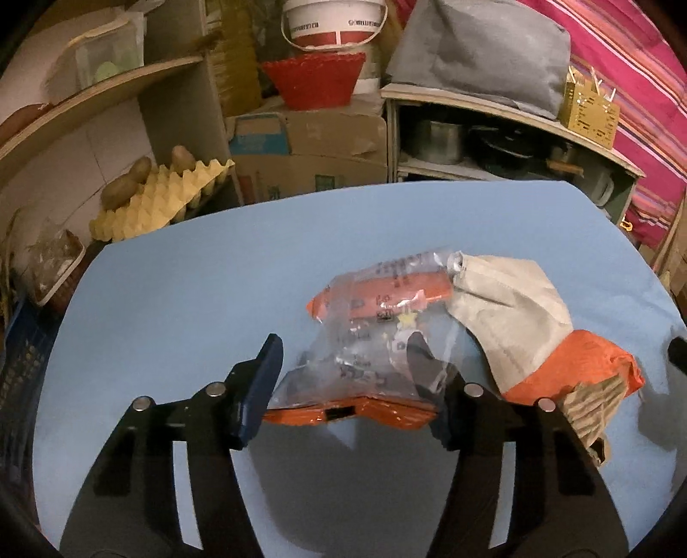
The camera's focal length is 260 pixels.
Prompt: Seen from the camera, which is farther off, the surface at x=214, y=202 or the surface at x=413, y=387?
Response: the surface at x=214, y=202

Prompt: Estimate the camera's range to the surface at x=291, y=457.
Response: 10.6 centimetres

Prompt: Find out if the surface at x=373, y=133 is farther than 30 centimetres from the camera
Response: yes

Prompt: depth check: the surface at x=506, y=324 vs the surface at x=171, y=282, which is farther
Response: the surface at x=171, y=282

Prompt: Along the viewing direction, how far away is the surface at x=140, y=141?
Response: 48.1 centimetres

